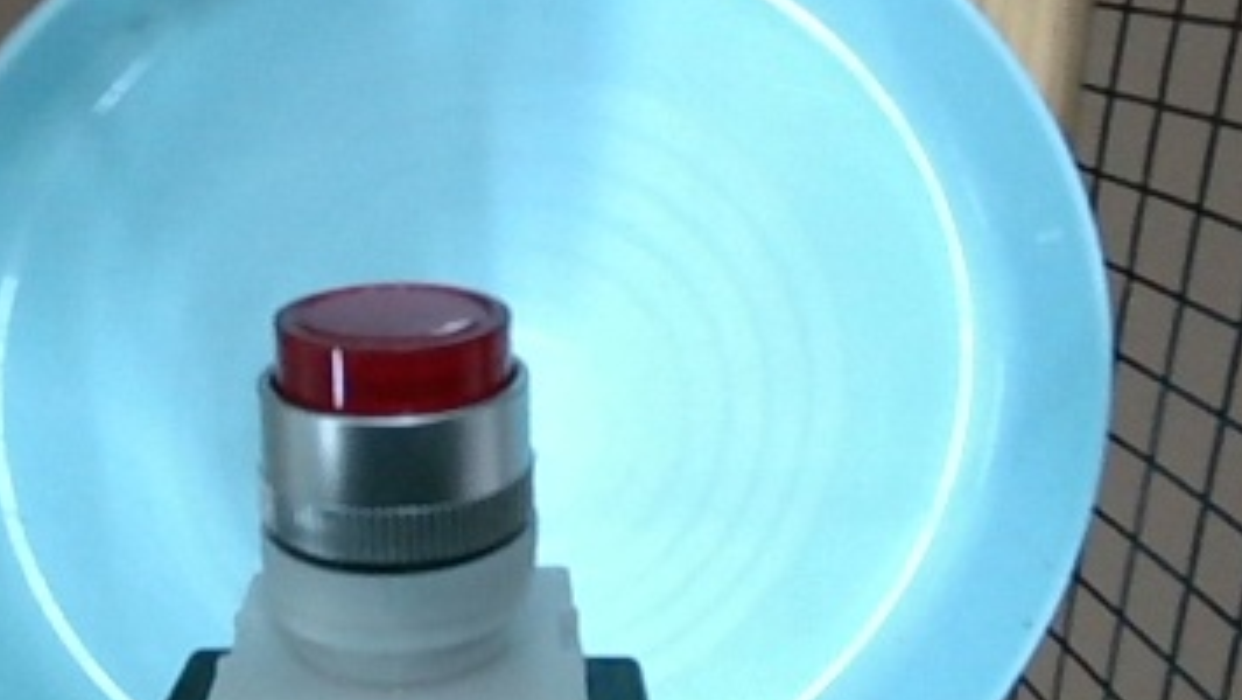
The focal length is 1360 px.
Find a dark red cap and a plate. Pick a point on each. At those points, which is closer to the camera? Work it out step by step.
Dark red cap: pixel (390, 348), depth ~ 12.7 cm
Plate: pixel (607, 75), depth ~ 20.1 cm
Comparison: 12.7 < 20.1
Answer: dark red cap
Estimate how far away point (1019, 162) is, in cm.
20.0
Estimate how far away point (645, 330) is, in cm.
21.4
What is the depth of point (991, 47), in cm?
19.0
